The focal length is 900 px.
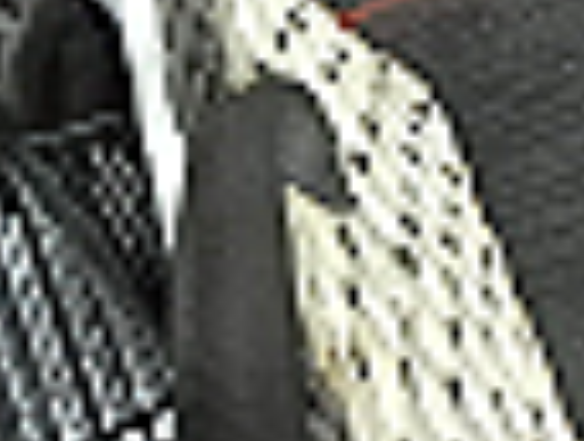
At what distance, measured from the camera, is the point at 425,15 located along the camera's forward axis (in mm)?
496

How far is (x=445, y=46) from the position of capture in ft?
1.62

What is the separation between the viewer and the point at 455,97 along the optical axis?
1.624 ft

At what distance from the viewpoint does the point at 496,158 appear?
491 millimetres
